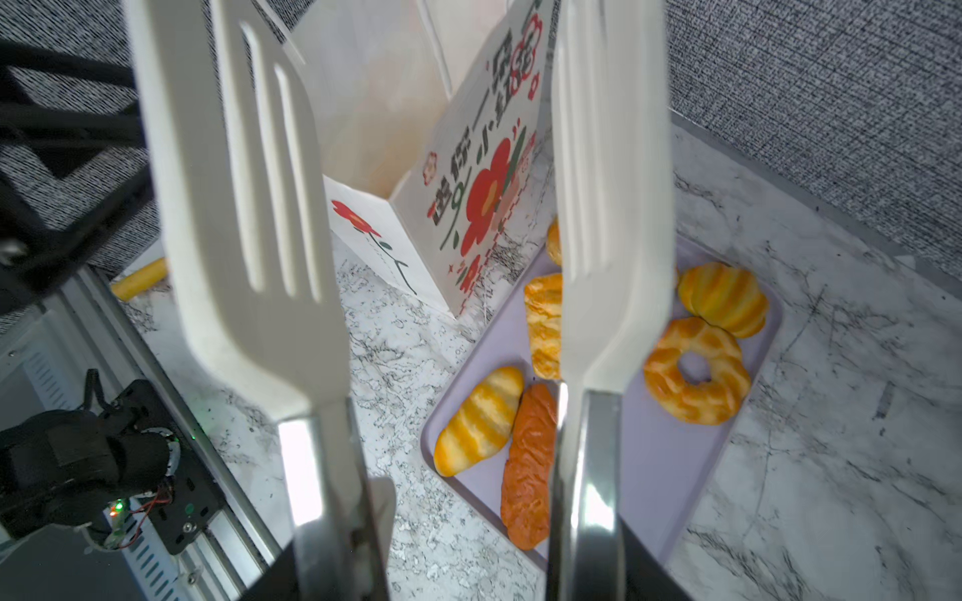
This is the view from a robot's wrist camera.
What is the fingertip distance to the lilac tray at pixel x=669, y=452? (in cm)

36.0 cm

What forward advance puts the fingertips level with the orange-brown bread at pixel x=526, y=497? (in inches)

6.0 in

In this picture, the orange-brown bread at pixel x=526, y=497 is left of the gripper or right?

Right

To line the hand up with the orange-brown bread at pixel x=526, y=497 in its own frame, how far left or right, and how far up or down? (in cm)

5.5 cm to the right, 23.1 cm down

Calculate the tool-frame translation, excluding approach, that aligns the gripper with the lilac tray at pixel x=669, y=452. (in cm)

21.4 cm to the right, 21.8 cm down

